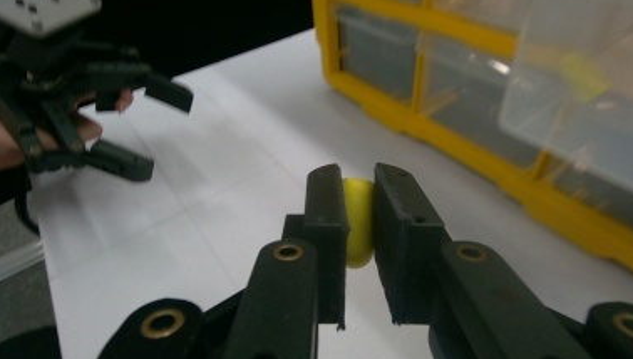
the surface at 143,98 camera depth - 46 centimetres
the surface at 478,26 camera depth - 25 centimetres
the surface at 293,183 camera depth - 33 centimetres
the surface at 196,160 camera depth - 36 centimetres
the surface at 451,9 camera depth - 26 centimetres
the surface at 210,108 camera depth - 43 centimetres
